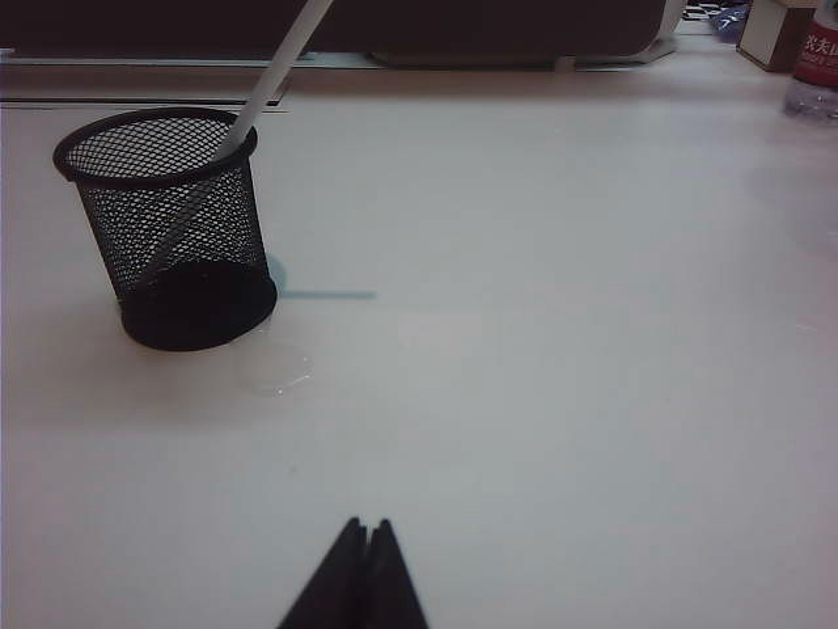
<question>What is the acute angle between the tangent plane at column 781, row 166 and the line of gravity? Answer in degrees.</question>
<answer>90</answer>
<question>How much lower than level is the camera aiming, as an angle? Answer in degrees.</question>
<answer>38</answer>
